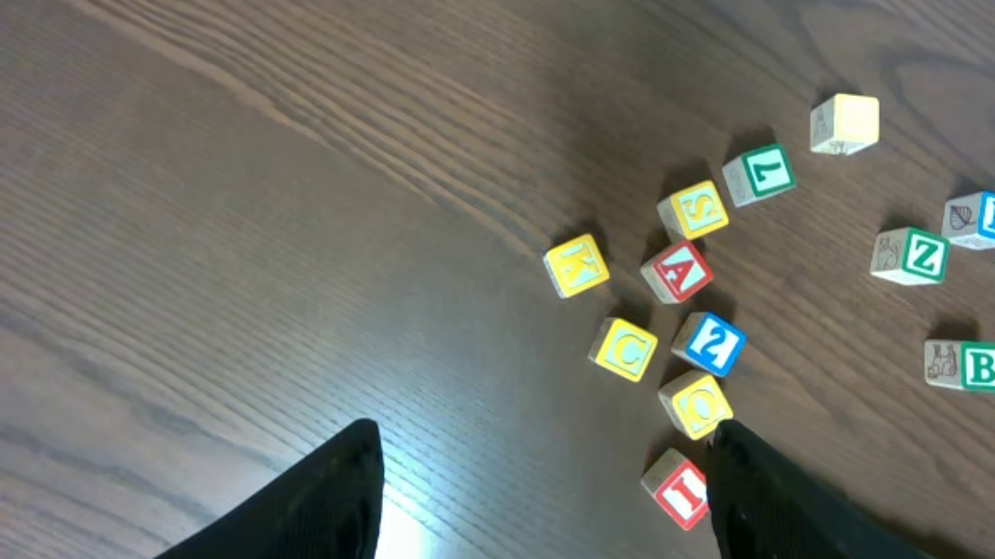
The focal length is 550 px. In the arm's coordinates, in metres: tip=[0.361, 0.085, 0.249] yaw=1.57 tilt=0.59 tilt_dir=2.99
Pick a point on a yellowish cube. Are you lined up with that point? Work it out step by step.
Yellowish cube: at (625, 344)
Where the gripper would land: (498, 361)
Error right in the image ≈ 0.074 m
Error up in the image ≈ 0.012 m
Image right, in the arm's axes = (cos(yaw), sin(yaw)) = (cos(1.57), sin(1.57)) = (0.001, 1.000)
Image up, in the arm's axes = (-sin(yaw), cos(yaw)) = (-1.000, 0.001)
Move = error right · image right + error up · image up = 0.074 · (0.001, 1.000) + 0.012 · (-1.000, 0.001) = (-0.012, 0.074) m
New position = tip + move = (0.361, 0.085) + (-0.012, 0.074) = (0.349, 0.159) m
Distance to move = √((-0.012)² + 0.074²) = 0.075 m
Lined up (within 0.02 m)? 0.075 ≥ 0.02, so no
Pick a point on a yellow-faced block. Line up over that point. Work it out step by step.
Yellow-faced block: at (576, 266)
Where the gripper would land: (498, 361)
Error right in the image ≈ 0.045 m
Error up in the image ≈ 0.059 m
Image right, in the arm's axes = (cos(yaw), sin(yaw)) = (cos(1.57), sin(1.57)) = (0.001, 1.000)
Image up, in the arm's axes = (-sin(yaw), cos(yaw)) = (-1.000, 0.001)
Move = error right · image right + error up · image up = 0.045 · (0.001, 1.000) + 0.059 · (-1.000, 0.001) = (-0.059, 0.045) m
New position = tip + move = (0.361, 0.085) + (-0.059, 0.045) = (0.302, 0.130) m
Distance to move = √((-0.059)² + 0.045²) = 0.074 m
Lined up before the move (within 0.02 m)? 0.074 ≥ 0.02, so no
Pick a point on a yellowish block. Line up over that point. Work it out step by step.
Yellowish block: at (844, 131)
Where the gripper would land: (498, 361)
Error right in the image ≈ 0.220 m
Error up in the image ≈ 0.149 m
Image right, in the arm's axes = (cos(yaw), sin(yaw)) = (cos(1.57), sin(1.57)) = (0.001, 1.000)
Image up, in the arm's axes = (-sin(yaw), cos(yaw)) = (-1.000, 0.001)
Move = error right · image right + error up · image up = 0.220 · (0.001, 1.000) + 0.149 · (-1.000, 0.001) = (-0.149, 0.220) m
New position = tip + move = (0.361, 0.085) + (-0.149, 0.220) = (0.212, 0.305) m
Distance to move = √((-0.149)² + 0.220²) = 0.266 m
Lined up before the move (within 0.02 m)? 0.266 ≥ 0.02, so no
